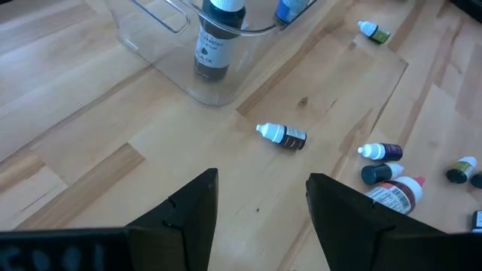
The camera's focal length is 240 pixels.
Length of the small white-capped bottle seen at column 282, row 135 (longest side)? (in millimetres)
50 millimetres
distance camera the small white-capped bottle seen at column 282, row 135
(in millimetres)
234 millimetres
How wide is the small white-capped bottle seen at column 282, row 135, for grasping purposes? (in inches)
0.7 inches
